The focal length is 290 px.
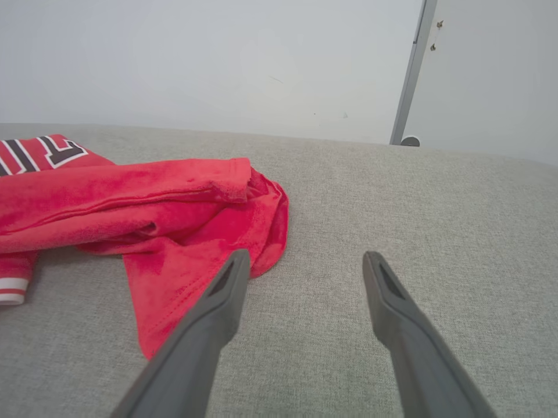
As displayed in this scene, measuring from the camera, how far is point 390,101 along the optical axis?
1.828 feet

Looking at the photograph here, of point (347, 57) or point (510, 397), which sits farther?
point (347, 57)

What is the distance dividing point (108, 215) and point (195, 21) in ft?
1.612

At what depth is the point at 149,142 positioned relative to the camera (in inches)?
15.04

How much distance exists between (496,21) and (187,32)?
571 millimetres

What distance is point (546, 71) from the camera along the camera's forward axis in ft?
1.688

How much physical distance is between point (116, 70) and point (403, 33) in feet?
1.888

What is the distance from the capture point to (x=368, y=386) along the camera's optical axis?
0.158 m

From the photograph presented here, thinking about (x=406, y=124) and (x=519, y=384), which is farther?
(x=406, y=124)

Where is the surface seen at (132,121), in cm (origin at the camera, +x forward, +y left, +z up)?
(70.0, 34.0, 20.4)

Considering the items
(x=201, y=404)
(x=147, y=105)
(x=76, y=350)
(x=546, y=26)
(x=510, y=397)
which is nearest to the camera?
(x=201, y=404)

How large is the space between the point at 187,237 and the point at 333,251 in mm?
109

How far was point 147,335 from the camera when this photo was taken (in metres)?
0.165

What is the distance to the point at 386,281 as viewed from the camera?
91 millimetres

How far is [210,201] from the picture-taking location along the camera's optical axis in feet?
0.675

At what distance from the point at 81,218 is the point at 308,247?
15.5 centimetres

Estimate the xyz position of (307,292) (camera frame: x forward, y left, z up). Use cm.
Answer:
(19.9, -2.0, -5.8)

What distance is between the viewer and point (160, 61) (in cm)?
59.8

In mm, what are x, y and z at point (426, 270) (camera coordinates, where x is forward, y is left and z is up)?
(210, -111, -46)

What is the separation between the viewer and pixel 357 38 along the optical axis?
1.638 ft

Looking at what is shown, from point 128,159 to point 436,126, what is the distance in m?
0.624

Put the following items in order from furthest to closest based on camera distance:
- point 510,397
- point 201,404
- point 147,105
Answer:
1. point 147,105
2. point 510,397
3. point 201,404

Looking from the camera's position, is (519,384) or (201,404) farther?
(519,384)
